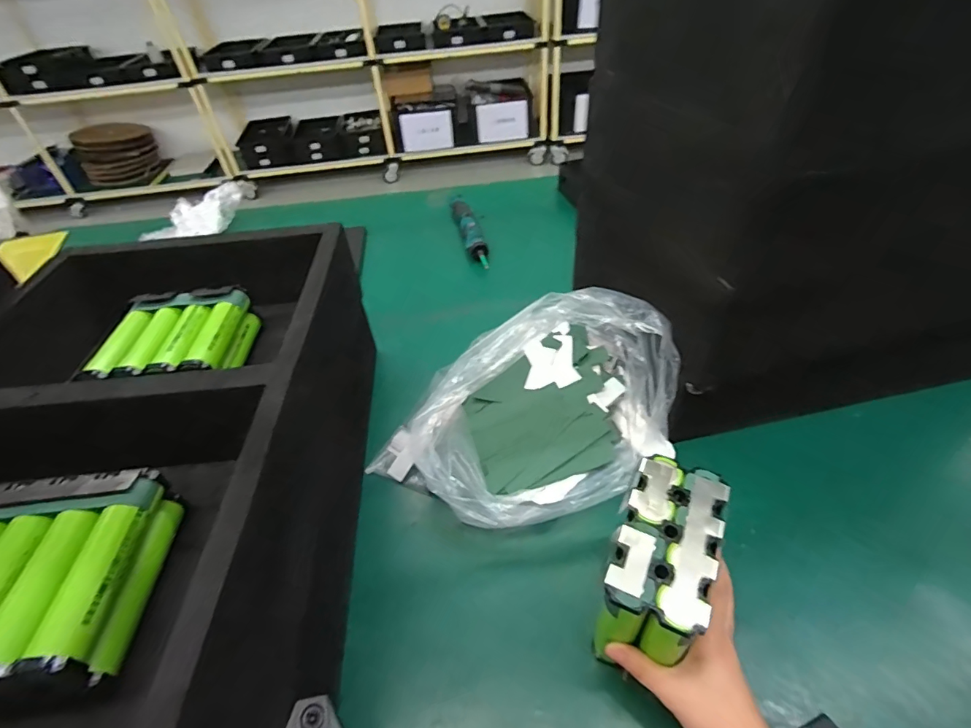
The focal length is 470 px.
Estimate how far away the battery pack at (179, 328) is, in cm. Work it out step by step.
Endpoints: (75, 379), (260, 323)
True size ≈ 22.3 cm
Size in the image = √((260 − 75)² + (379 − 323)²) = 193 px
Distance = focal length × true size ÷ size in the image = 470 × 22.3 ÷ 193 = 54.3 cm
